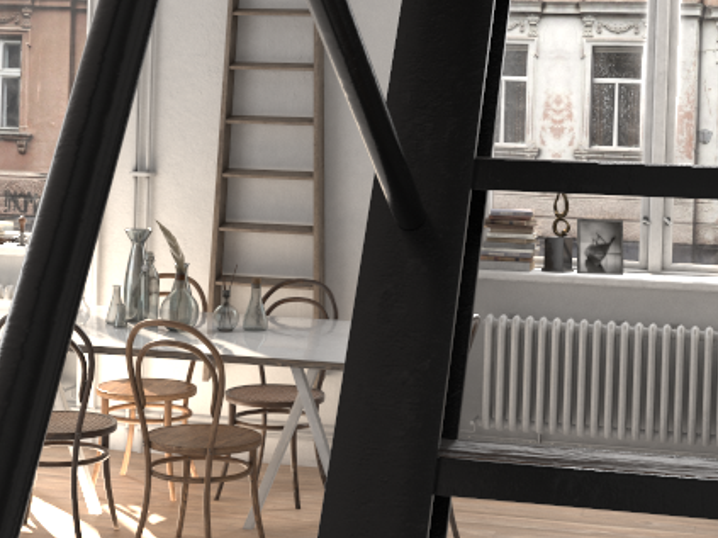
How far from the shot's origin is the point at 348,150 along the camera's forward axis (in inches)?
279

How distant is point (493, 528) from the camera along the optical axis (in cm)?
624

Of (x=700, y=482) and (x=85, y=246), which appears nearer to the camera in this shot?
(x=85, y=246)

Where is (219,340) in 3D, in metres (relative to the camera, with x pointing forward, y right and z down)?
(5.88, -0.54, 0.27)

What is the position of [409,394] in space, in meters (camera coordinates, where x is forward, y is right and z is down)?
(1.12, 0.04, 0.09)

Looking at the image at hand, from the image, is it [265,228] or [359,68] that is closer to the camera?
[359,68]

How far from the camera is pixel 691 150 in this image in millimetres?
7181

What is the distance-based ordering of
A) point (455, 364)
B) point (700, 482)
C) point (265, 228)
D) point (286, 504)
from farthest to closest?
point (265, 228)
point (286, 504)
point (455, 364)
point (700, 482)

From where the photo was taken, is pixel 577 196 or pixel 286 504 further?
pixel 577 196

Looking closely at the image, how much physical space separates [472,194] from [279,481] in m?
5.80

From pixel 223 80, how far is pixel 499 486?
6.15m

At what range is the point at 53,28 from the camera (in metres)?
7.96

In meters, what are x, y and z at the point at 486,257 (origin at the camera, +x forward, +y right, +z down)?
(7.20, 0.61, -0.06)

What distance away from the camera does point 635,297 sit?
23.2 ft

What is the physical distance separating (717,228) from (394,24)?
1829 mm

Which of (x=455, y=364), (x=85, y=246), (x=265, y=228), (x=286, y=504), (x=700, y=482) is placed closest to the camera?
(x=85, y=246)

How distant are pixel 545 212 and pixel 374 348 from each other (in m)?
6.32

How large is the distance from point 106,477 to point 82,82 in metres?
5.58

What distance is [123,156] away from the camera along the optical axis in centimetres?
737

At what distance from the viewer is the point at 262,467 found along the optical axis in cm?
720

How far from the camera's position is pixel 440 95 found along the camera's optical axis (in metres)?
1.21

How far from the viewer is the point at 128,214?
24.2 ft

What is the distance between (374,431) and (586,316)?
20.1 ft
